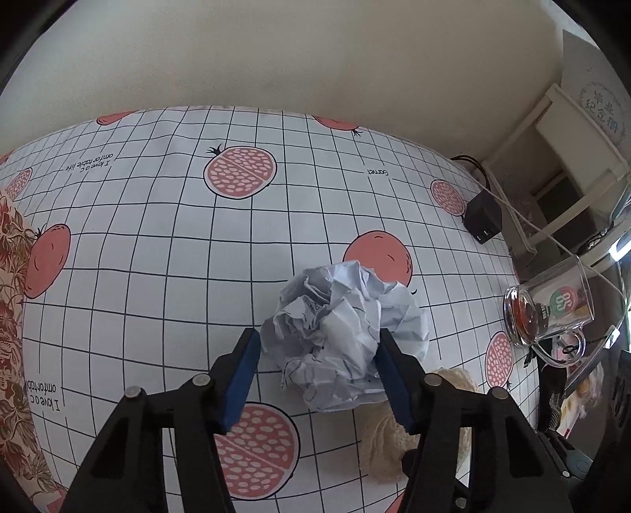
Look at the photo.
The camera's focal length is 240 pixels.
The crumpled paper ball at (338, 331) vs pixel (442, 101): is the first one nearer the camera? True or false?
True
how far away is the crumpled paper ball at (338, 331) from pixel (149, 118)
29.7 centimeters or so.
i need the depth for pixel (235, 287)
About 15.1 centimeters from the camera.
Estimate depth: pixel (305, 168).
Its depth is about 21.5 centimeters.
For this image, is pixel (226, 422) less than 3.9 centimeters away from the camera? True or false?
False
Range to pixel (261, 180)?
About 19.4 centimeters from the camera.
